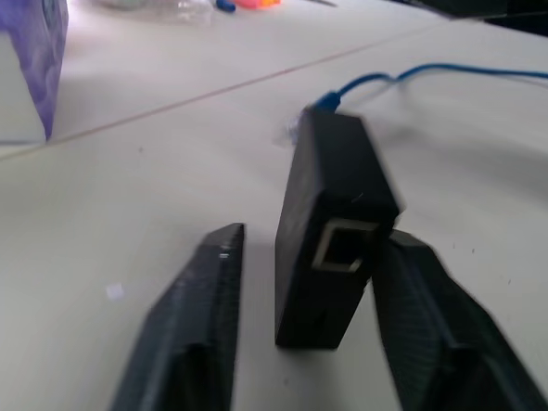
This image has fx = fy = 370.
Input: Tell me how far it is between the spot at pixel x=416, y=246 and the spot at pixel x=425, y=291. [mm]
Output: 15
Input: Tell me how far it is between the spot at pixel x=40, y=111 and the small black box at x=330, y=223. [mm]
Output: 154
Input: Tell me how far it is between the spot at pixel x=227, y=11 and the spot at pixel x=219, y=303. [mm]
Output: 440
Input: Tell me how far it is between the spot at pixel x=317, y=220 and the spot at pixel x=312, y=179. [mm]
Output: 10
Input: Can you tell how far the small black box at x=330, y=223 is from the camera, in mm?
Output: 80
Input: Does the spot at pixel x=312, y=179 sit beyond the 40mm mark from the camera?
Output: yes
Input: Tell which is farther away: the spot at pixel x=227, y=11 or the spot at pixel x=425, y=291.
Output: spot at pixel x=227, y=11
